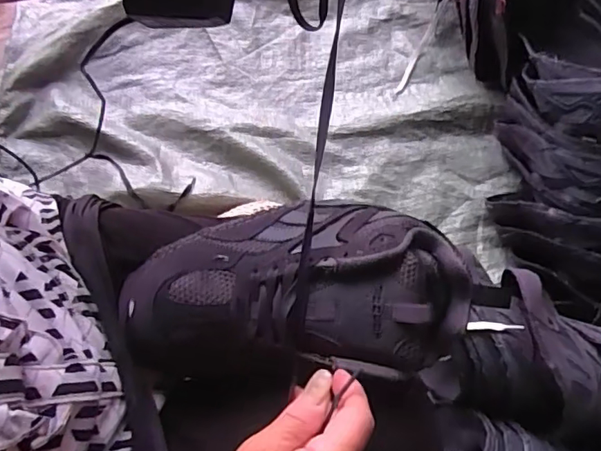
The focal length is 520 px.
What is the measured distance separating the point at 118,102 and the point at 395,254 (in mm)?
676

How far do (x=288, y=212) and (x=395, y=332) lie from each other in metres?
0.119

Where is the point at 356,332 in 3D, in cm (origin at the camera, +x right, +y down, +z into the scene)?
(3.7, 7.0, 33.8)

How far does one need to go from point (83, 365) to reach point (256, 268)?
12.3 cm

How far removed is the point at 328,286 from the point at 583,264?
1.623 feet

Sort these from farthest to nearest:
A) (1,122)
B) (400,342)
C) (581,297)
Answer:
1. (1,122)
2. (581,297)
3. (400,342)

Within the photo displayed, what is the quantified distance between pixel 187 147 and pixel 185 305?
0.539 metres

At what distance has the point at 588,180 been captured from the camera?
0.666 meters

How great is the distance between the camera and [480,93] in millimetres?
852

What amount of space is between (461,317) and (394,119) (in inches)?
21.18

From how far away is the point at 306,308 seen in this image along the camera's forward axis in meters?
0.343

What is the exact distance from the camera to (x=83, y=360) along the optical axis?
31.8cm

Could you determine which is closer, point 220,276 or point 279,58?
point 220,276

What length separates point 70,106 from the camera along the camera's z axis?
2.696 ft

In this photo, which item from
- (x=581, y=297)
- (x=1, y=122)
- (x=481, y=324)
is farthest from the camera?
(x=1, y=122)

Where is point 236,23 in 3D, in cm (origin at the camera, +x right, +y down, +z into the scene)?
(-10.9, -34.2, 87.7)

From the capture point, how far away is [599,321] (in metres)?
0.690

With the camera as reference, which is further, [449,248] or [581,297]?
[581,297]

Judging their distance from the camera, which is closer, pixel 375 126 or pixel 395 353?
pixel 395 353

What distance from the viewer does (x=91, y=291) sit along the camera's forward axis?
381mm

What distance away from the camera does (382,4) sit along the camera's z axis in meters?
0.909

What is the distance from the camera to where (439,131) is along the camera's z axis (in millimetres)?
849

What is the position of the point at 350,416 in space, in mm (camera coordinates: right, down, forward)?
(28, 107, 290)
